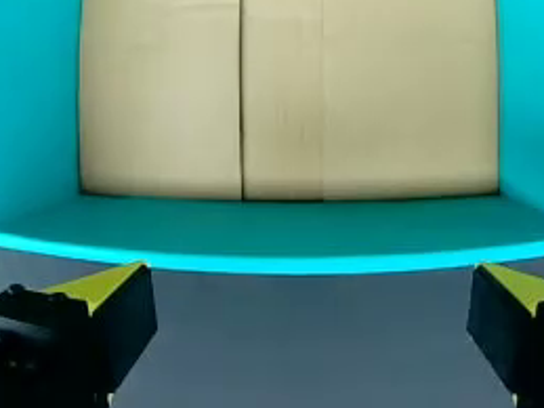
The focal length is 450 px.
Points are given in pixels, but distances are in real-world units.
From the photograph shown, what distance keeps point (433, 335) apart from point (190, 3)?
35.2cm

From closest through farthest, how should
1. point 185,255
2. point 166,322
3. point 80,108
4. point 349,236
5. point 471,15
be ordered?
point 185,255, point 349,236, point 471,15, point 80,108, point 166,322

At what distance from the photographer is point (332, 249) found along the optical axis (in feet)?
0.77

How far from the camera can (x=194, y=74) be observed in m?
0.33

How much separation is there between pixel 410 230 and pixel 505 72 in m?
0.16

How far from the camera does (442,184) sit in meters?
0.34

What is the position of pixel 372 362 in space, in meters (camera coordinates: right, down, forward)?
(0.087, 0.149, 0.382)

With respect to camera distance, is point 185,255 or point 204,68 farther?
point 204,68

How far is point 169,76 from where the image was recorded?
336 millimetres

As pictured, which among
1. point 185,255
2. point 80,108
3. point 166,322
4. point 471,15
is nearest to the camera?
point 185,255

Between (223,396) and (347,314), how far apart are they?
149 mm

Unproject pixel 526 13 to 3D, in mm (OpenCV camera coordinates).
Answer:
(181, -128, 257)

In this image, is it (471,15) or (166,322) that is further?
(166,322)

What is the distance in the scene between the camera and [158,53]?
333 mm

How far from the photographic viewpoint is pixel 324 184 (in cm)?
34.5

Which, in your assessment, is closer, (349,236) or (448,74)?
(349,236)

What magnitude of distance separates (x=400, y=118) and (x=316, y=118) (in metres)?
0.07

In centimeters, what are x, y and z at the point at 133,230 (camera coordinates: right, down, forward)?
(-8.6, 1.9, 26.9)

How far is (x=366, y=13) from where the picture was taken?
31.3 cm

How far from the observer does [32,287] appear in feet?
1.31

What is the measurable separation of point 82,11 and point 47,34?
5.5cm

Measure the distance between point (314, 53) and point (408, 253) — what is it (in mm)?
180

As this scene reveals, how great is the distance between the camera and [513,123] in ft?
0.98
